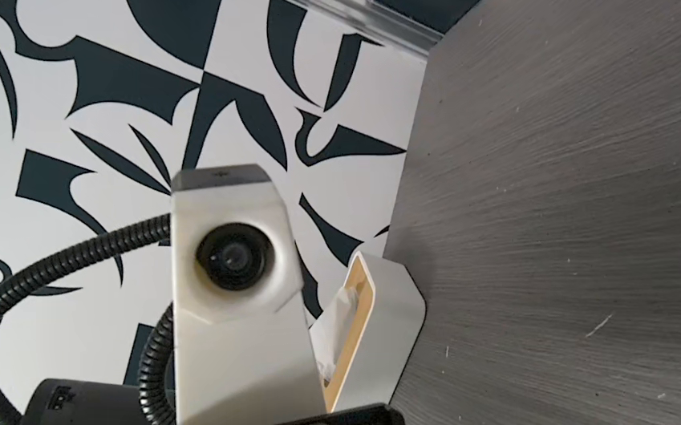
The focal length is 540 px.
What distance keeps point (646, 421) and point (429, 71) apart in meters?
0.583

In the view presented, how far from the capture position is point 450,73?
69.3cm

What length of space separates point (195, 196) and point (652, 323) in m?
0.252

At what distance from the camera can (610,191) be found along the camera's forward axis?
13.66 inches

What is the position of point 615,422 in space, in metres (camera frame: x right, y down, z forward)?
(0.153, 0.110, 0.280)

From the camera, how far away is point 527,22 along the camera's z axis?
1.747 feet

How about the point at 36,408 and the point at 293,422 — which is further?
the point at 36,408

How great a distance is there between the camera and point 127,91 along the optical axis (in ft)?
2.444

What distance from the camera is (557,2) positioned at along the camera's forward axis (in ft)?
1.606

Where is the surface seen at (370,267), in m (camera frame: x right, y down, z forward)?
(0.034, 0.060, 0.595)

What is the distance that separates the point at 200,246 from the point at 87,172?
63.9 cm

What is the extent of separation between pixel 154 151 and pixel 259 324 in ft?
2.071

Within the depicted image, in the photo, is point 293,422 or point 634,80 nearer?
point 293,422

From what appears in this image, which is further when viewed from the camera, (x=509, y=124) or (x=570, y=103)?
(x=509, y=124)

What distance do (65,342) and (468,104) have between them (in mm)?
561

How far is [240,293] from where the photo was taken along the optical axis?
15.2 cm

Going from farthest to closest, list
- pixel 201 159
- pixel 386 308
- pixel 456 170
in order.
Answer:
pixel 201 159
pixel 456 170
pixel 386 308

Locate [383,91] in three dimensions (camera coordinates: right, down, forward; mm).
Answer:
(66, -162, 841)

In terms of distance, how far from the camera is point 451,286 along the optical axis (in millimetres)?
521

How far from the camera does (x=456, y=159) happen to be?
59.6 cm

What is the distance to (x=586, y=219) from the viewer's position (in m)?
0.359

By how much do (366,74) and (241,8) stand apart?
0.631 feet

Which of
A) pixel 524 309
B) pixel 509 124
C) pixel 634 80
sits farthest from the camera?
pixel 509 124
